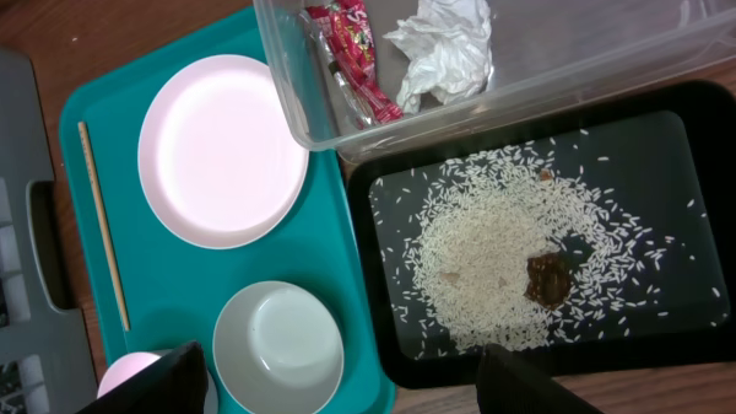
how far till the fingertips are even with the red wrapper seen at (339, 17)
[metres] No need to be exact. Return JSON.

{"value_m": 0.32}

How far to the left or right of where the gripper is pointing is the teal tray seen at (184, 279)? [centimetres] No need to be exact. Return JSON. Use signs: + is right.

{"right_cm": -16}

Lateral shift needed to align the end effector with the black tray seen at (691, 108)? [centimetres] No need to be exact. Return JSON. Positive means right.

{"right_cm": 25}

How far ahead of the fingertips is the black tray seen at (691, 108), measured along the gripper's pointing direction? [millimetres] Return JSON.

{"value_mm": 222}

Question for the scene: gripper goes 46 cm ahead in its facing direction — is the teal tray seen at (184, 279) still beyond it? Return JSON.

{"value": false}

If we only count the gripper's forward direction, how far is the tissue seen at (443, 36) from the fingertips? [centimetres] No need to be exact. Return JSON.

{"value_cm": 26}

